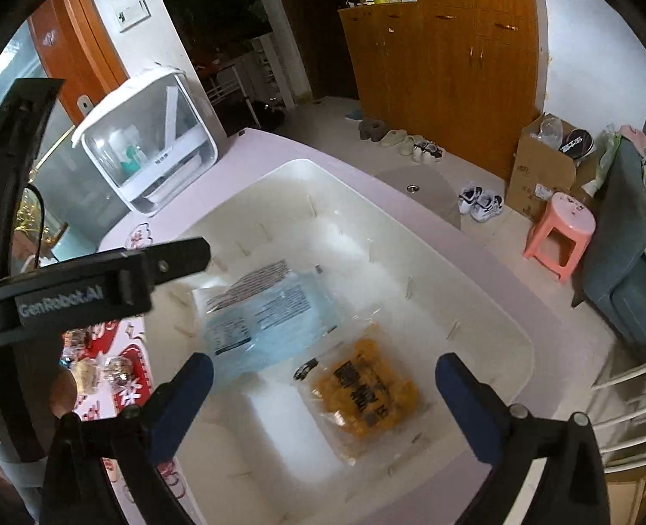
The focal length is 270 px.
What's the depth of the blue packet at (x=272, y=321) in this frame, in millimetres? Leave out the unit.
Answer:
246
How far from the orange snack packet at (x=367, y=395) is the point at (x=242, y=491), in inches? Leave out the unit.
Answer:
5.4
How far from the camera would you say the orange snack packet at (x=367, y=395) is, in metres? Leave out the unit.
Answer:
0.175
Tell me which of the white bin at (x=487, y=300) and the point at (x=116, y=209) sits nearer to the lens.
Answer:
white bin at (x=487, y=300)
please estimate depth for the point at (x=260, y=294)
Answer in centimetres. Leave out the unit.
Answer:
26.6
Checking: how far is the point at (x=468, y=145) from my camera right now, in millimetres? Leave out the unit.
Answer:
1386
